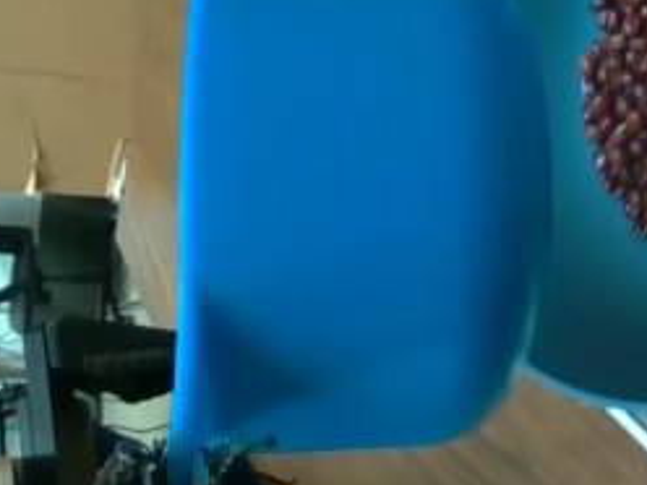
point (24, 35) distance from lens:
0.897 metres.
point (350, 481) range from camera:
0.510 metres.
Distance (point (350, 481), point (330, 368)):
0.432 metres.
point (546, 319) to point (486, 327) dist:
0.158 metres.
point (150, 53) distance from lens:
0.915 metres.
